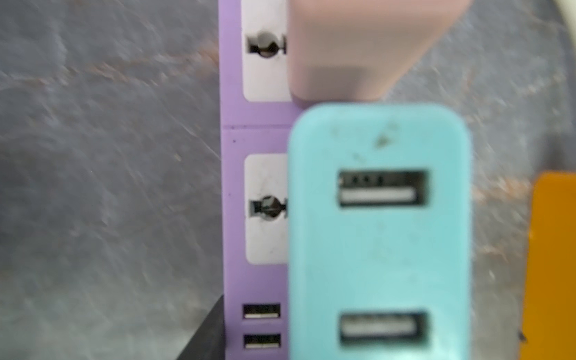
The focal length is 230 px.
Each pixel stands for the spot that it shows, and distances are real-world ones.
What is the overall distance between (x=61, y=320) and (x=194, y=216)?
0.070 m

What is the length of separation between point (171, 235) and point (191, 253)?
12 millimetres

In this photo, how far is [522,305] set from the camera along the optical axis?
0.126 m

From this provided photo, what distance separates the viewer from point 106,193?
0.340 ft

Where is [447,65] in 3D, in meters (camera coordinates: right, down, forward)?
(0.081, -0.054, 0.114)

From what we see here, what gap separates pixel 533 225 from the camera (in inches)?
4.78

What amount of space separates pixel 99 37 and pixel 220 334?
0.120 metres

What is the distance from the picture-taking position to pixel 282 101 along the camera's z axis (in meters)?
0.074

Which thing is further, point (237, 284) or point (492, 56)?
point (492, 56)

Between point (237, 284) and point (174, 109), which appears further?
point (174, 109)

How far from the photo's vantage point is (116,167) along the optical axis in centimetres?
10.3

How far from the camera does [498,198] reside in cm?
12.1

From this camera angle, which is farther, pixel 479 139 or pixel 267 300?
pixel 479 139

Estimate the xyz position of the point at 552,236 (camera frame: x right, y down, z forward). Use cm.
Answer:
(13.3, 2.7, 11.3)

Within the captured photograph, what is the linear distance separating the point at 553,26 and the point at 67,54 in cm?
23.7

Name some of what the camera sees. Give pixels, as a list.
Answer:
- teal plug [378, 245]

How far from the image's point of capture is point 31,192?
101 mm

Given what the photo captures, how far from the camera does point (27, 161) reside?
3.95 inches
